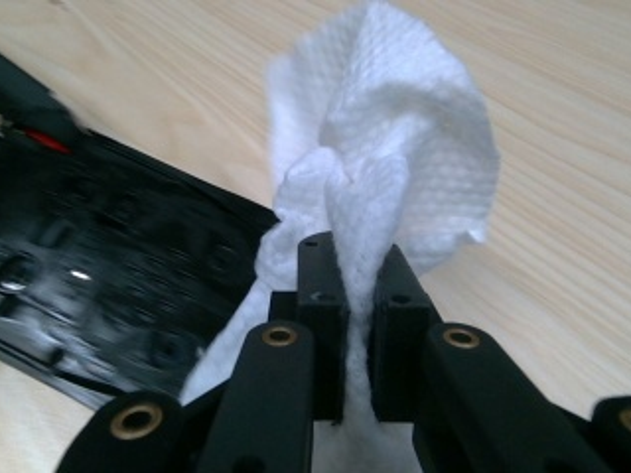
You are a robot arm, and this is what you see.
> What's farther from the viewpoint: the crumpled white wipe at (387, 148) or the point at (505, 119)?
point at (505, 119)
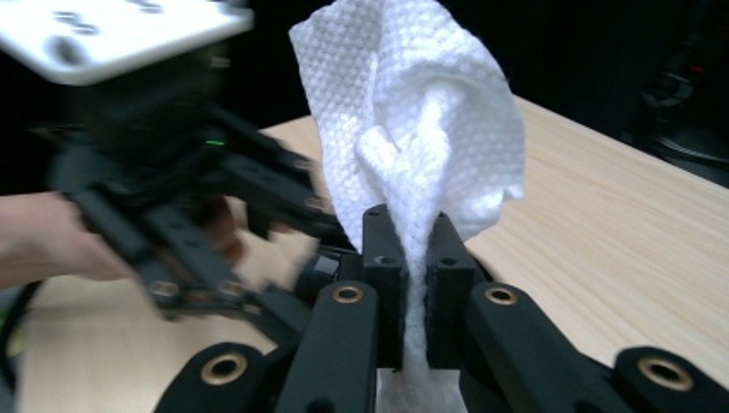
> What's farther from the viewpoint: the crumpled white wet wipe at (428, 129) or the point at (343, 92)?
point at (343, 92)
